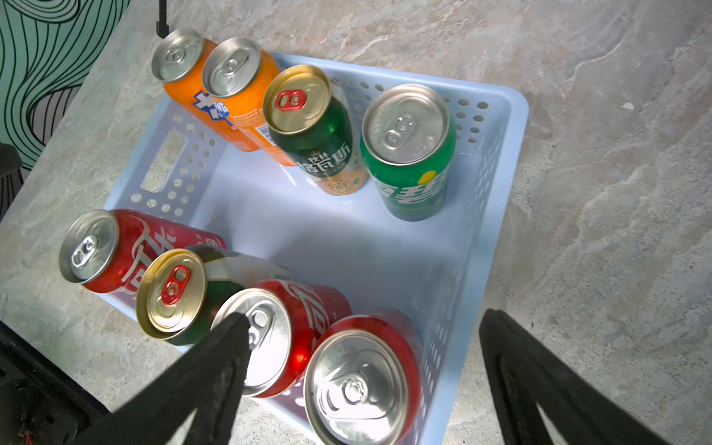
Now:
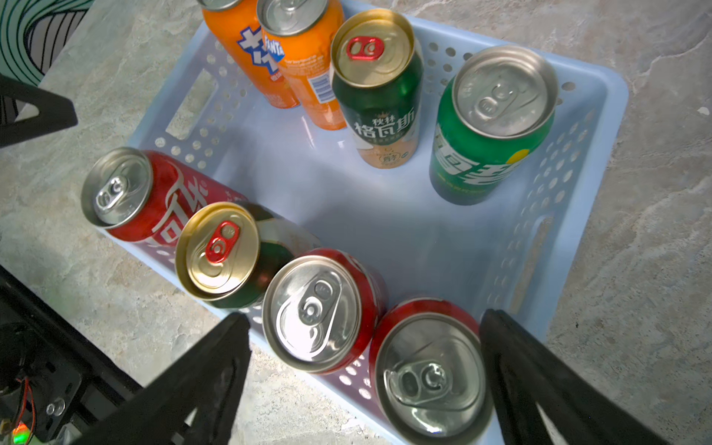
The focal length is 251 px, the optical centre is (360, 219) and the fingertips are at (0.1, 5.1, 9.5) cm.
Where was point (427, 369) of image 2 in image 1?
[347, 383]
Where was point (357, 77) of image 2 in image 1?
[286, 125]
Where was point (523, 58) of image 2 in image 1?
[419, 92]
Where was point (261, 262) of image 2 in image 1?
[209, 299]
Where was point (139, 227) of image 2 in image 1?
[110, 278]
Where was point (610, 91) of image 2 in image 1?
[512, 107]
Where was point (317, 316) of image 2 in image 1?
[255, 343]
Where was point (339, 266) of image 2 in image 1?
[272, 296]
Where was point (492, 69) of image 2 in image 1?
[395, 105]
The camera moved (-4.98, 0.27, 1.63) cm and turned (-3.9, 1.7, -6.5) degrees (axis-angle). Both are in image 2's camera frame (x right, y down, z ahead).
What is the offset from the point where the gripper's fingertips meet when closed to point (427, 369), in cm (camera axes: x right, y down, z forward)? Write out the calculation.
Match in image 1: (347, 383)
Lens distortion: small
Without the rotation = (347, 383) rotated by (3.9, -1.7, 6.5) degrees = (323, 357)
Parallax in x = 323 - 427 = -104 px
Pixels from centre = 323 - 360 = -37 px
Depth = (focal length · move right - pixels from centre · move ahead) / parallax = (251 · (-4.98) - (-37) · 1.63) / (-104) = (-1249.98 - (-60.31)) / (-104) = -1189.67 / (-104) = 11.4 cm
Right of the camera ≈ 3.0 cm
Down from the camera ≈ 6.4 cm
Offset = (right, down, depth) - fingertips = (3.0, 6.4, 11.4) - (0.1, 5.1, 9.5) = (2.9, 1.3, 1.9) cm
Would the fingertips close on that exact spot? no
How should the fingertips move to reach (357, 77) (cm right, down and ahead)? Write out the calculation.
Match in image 1: (286, 125)
Lens distortion: small
Without the rotation = (286, 125) rotated by (3.9, -1.7, 6.5) degrees = (288, 95)
Parallax in x = 288 - 357 = -69 px
Pixels from centre = 288 - 360 = -72 px
Depth = (focal length · move right - pixels from centre · move ahead) / parallax = (251 · (-4.98) - (-72) · 1.63) / (-69) = (-1249.98 - (-117.36)) / (-69) = -1132.62 / (-69) = 16.4 cm
Right of the camera ≈ -0.2 cm
Down from the camera ≈ -8.7 cm
Offset = (right, down, depth) - fingertips = (-0.2, -8.7, 16.4) - (0.1, 5.1, 9.5) = (-0.3, -13.8, 6.9) cm
Would the fingertips close on that exact spot? no
